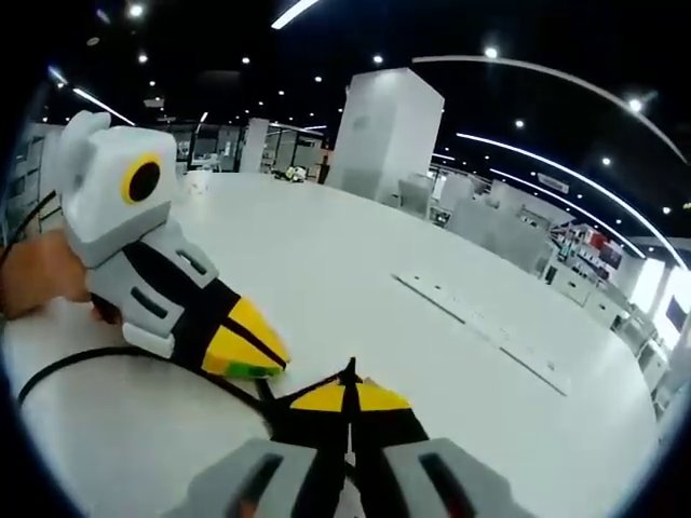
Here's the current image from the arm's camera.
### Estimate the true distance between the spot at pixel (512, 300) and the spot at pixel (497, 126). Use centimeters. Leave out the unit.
466.7

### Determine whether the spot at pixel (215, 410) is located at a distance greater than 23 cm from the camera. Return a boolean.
false

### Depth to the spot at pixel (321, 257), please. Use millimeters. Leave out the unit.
332

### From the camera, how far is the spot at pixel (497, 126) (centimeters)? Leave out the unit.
296.6

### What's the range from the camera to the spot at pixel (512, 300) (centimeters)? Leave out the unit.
35.3

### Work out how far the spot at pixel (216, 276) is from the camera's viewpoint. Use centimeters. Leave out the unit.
13.2

